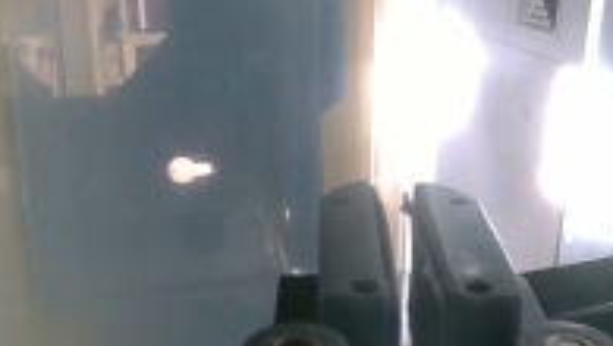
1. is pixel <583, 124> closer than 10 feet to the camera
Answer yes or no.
Yes.
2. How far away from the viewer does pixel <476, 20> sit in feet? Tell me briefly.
Its depth is about 10.4 feet.
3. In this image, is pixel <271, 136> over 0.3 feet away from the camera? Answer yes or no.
Yes.
